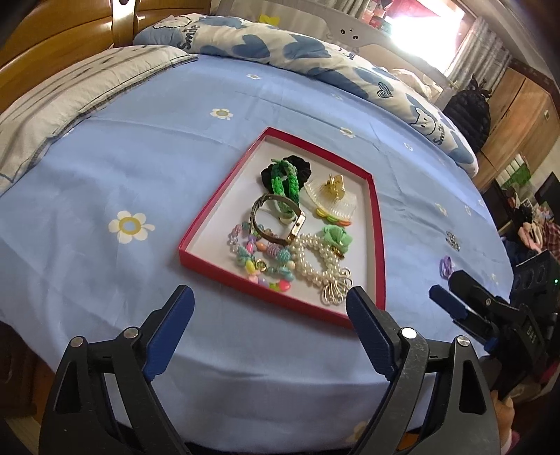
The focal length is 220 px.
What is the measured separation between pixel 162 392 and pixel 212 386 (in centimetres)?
4.3

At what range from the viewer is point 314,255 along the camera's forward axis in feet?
0.80

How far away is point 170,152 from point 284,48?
0.74m

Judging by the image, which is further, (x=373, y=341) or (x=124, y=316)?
(x=124, y=316)

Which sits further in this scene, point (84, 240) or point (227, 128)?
point (227, 128)

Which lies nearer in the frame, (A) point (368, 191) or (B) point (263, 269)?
(B) point (263, 269)

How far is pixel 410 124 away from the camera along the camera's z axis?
0.77 meters

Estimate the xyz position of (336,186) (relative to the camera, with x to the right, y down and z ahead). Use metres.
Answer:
(0.100, -0.065, 0.308)

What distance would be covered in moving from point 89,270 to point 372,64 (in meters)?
1.38

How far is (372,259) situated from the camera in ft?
0.85

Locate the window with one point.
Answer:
(430,31)

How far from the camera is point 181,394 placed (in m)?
0.12

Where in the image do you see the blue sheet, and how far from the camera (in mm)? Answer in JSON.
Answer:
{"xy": [139, 168], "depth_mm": 246}

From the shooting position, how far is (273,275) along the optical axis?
0.21 metres

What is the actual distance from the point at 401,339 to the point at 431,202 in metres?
0.55

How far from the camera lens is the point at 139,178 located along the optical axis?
9.28 inches

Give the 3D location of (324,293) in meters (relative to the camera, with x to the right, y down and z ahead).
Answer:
(0.057, 0.066, 0.213)

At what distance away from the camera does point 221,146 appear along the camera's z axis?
318 mm

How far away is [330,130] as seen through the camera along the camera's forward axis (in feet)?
1.54
